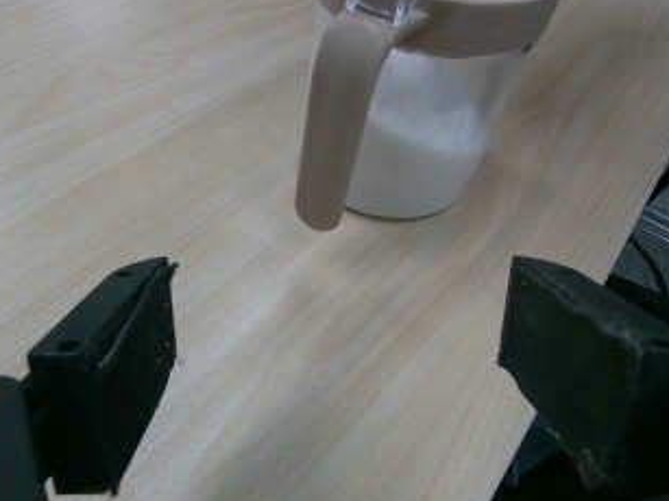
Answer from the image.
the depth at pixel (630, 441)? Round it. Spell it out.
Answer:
seven centimetres
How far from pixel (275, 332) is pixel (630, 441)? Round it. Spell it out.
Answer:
eleven centimetres
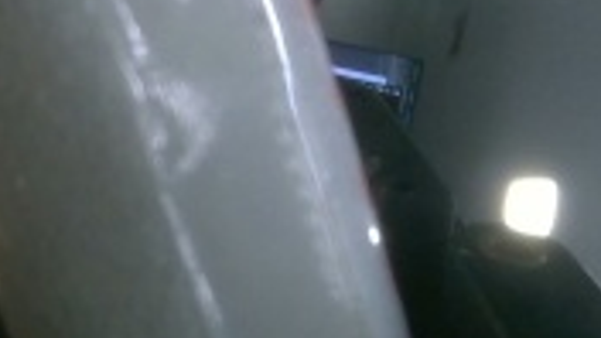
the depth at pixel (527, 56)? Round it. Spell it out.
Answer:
three hundred forty-five centimetres
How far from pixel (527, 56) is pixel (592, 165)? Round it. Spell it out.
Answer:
sixty-one centimetres
